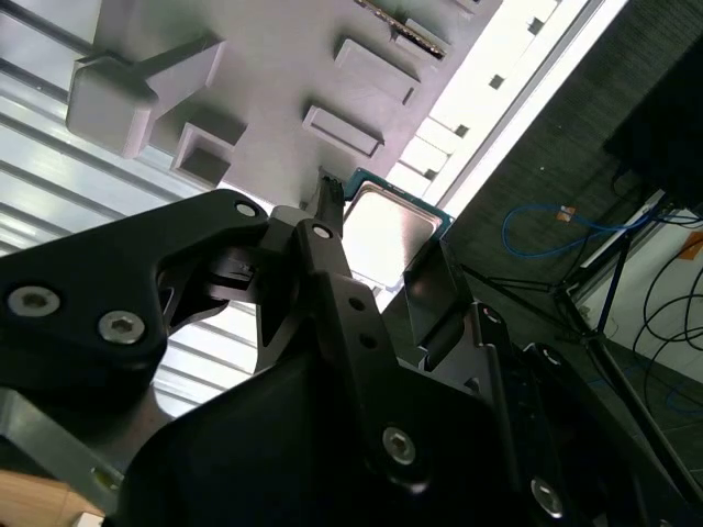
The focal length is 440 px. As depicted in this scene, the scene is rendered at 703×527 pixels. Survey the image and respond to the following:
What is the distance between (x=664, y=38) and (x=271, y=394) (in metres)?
1.367

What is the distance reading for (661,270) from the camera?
49.56 inches

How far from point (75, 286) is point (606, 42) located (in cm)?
130.5

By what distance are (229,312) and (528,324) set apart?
1365mm

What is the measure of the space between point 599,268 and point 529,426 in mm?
1377

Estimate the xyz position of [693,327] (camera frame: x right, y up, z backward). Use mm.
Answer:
(1108, -219, -1387)

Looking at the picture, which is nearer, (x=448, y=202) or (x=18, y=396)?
(x=18, y=396)

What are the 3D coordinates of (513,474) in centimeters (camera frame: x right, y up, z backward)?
(2.7, -3.5, -7.1)

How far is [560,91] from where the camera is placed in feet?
3.668

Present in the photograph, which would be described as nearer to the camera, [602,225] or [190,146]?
[190,146]

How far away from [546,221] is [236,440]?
142.3 centimetres

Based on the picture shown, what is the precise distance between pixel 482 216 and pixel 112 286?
4.401 feet

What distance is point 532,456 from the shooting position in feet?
0.249

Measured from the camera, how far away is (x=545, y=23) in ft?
0.925

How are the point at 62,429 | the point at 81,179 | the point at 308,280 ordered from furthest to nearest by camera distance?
the point at 81,179 > the point at 308,280 > the point at 62,429

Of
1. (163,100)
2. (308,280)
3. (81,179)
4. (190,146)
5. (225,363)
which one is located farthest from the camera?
(225,363)

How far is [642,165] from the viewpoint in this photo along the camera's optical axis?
3.778 feet

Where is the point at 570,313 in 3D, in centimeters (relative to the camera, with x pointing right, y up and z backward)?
(61.9, -15.0, -121.5)

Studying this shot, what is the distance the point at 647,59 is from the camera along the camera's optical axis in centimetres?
107.2

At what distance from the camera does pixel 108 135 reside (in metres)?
0.176

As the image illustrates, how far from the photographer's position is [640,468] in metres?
0.092

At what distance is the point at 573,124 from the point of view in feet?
3.822

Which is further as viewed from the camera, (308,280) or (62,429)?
(308,280)
